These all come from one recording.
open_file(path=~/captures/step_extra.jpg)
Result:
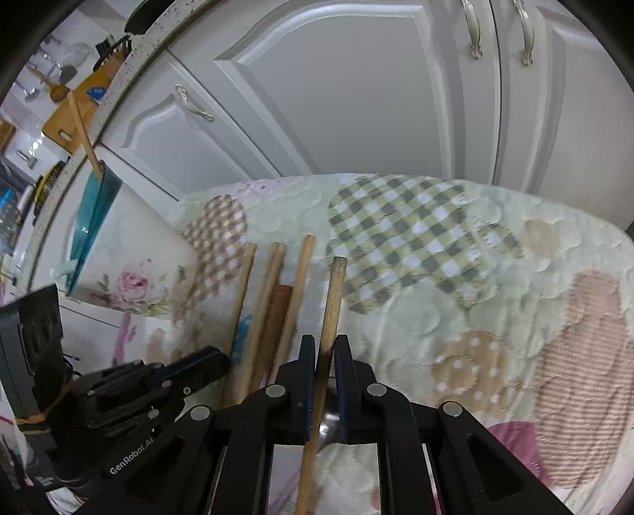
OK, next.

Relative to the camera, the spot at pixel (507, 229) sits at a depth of 11.2 cm.
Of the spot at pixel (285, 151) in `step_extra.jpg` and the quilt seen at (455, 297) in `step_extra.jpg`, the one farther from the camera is the spot at pixel (285, 151) in `step_extra.jpg`.
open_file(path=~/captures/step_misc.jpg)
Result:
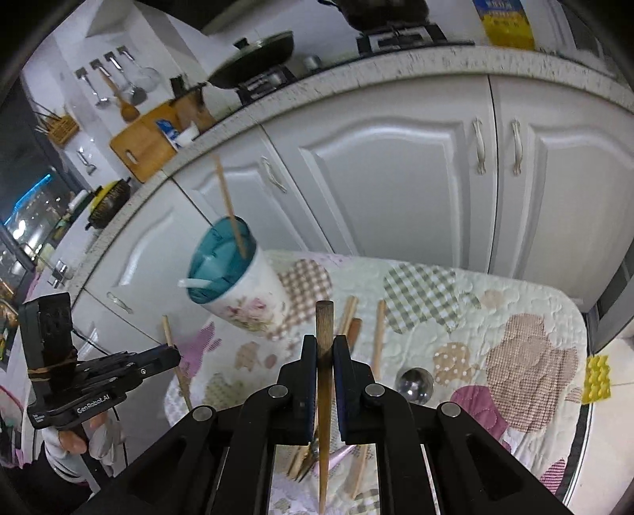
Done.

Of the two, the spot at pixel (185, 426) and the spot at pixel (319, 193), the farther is the spot at pixel (319, 193).
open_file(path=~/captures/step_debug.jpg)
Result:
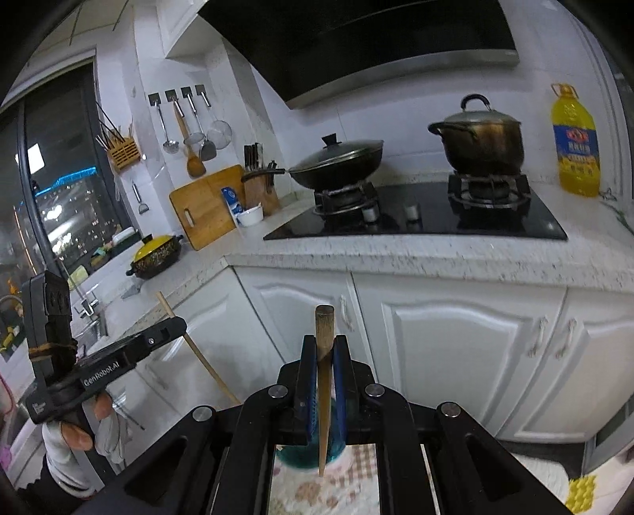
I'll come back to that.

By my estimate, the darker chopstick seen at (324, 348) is 11.4 cm from the camera.
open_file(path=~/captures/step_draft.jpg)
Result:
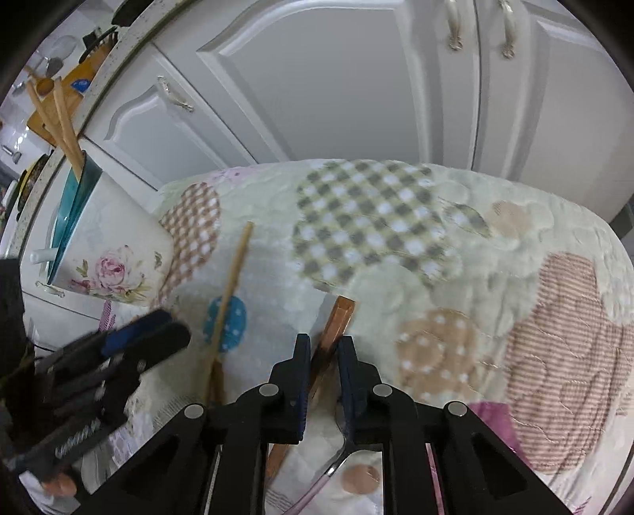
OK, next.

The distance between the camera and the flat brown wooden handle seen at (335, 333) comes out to 12.5 cm.
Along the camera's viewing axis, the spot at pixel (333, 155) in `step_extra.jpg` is 41.5 cm out.
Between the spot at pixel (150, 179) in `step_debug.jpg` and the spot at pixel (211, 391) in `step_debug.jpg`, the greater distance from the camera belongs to the spot at pixel (150, 179) in `step_debug.jpg`.
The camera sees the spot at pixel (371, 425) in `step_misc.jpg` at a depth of 6.8 cm.
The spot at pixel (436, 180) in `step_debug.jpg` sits 75.5 cm from the camera.
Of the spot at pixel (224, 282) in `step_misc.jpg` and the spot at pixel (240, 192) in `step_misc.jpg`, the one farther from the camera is the spot at pixel (240, 192) in `step_misc.jpg`.
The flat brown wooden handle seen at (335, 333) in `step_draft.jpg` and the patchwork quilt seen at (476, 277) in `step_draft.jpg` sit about 8.2 cm from each other.
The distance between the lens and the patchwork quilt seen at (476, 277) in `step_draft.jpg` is 11.2 cm.
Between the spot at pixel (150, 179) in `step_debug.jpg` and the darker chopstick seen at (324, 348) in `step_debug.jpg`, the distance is 127.4 cm.
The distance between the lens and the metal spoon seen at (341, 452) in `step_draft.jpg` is 10.8 cm.
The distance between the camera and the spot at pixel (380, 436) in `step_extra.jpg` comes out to 6.5 cm.
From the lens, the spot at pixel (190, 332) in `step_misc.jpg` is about 79.6 cm away.
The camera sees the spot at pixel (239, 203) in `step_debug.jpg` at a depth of 103.3 cm.
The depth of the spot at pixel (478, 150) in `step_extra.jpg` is 29.5 cm.
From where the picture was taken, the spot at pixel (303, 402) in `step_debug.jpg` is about 7.8 cm away.
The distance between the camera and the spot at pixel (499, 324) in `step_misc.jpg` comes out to 21.7 cm.
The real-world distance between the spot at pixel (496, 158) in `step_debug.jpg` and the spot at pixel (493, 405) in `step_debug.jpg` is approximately 62.6 cm.
